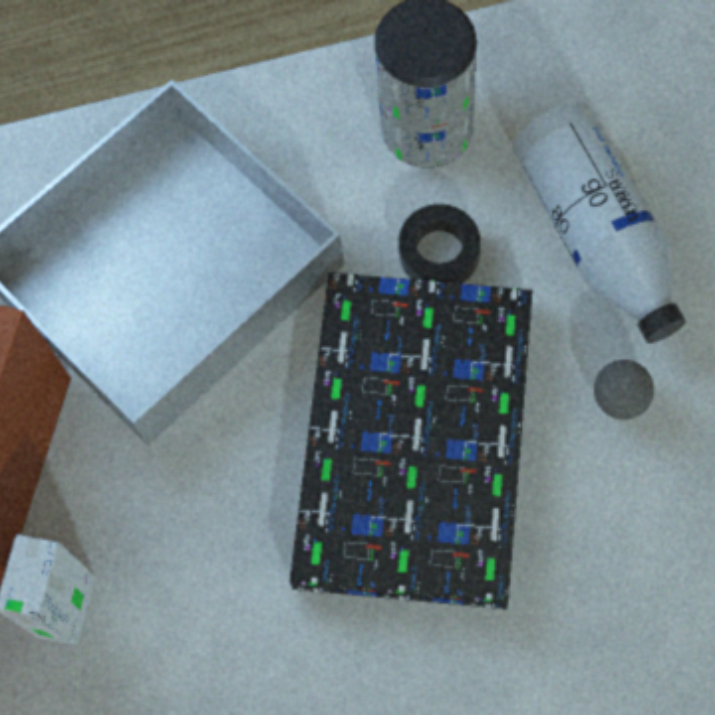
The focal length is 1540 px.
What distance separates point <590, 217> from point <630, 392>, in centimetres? 12
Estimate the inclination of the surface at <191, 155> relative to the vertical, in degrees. 90
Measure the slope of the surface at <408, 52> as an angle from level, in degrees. 0
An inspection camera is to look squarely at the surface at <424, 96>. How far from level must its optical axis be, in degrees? 1
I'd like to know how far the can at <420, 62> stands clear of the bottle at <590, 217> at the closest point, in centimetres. 3
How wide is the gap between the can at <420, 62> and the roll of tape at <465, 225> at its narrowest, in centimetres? 3
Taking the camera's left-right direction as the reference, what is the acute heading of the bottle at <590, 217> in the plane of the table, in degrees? 65
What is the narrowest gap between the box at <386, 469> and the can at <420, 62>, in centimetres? 9
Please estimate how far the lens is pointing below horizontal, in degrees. 70
